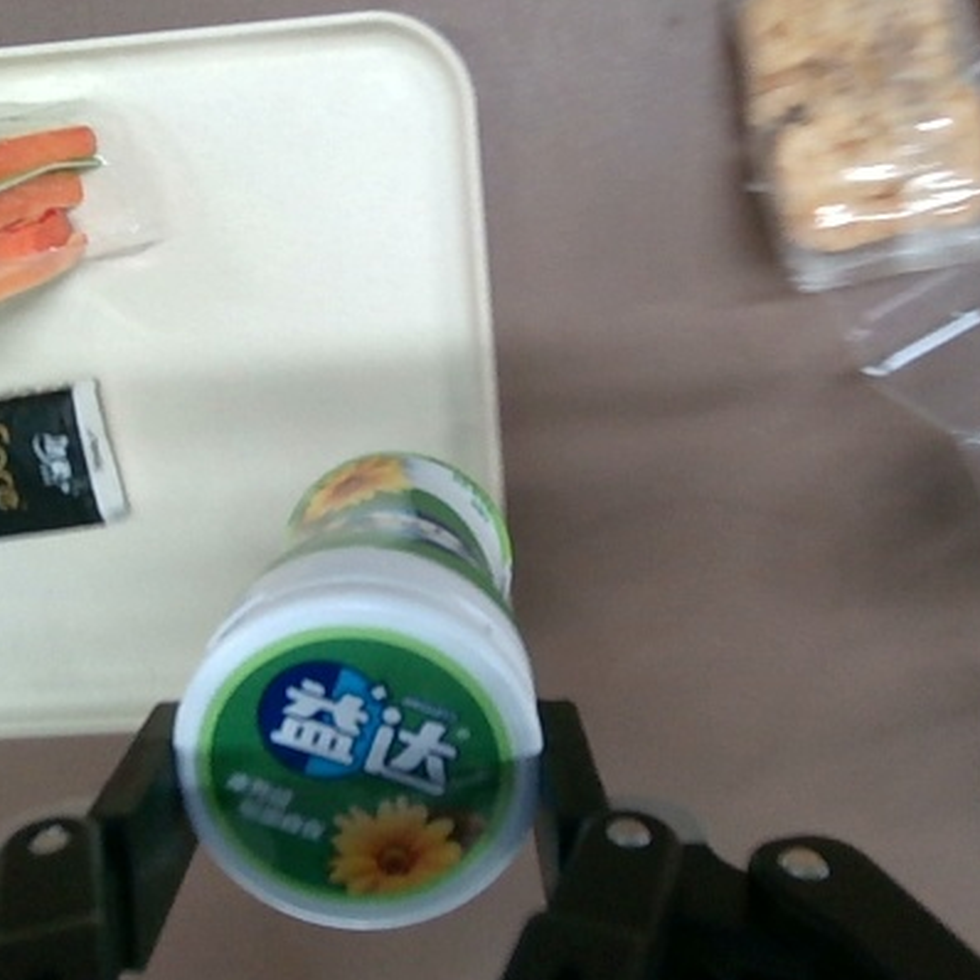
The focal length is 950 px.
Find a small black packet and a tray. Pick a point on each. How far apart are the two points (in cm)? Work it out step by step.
Small black packet: at (3, 466), depth ≈ 34.3 cm
Tray: at (304, 326), depth ≈ 35.8 cm
Difference in the image plane ≈ 11.9 cm
Depth difference = 35.8 − 34.3 = 1.5 cm
Straight-line distance = √(difference in the image plane² + depth difference²) = √(11.9² + 1.5²) = 12.0 cm
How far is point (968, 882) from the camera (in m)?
0.403
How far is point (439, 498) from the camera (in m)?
0.201
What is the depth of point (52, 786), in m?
0.409
